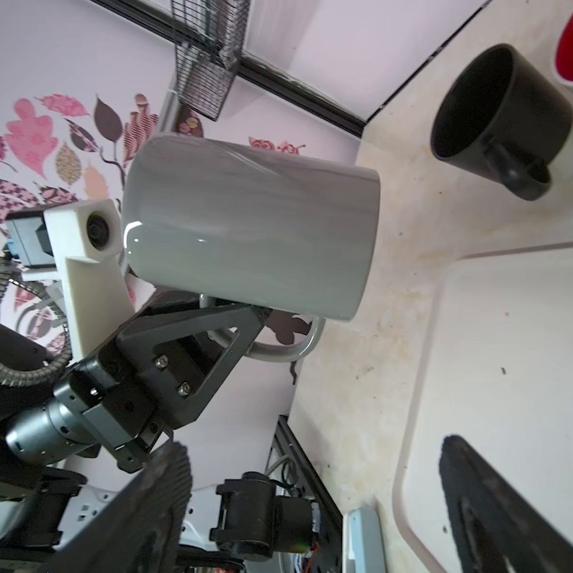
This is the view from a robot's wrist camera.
### Where would you grab the handle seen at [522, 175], its right or left side, to pull it in toward the middle of the image?
left

### Is the black mug closer to the image's right edge than to its left edge?
yes

### Between saying the handle is on the photo's right and saying it is on the photo's left, which is the mistake, the first or the second?
the second

### If the hand sits mid-frame, which side of it, left or right, has more room to spare because of the black mug?
left

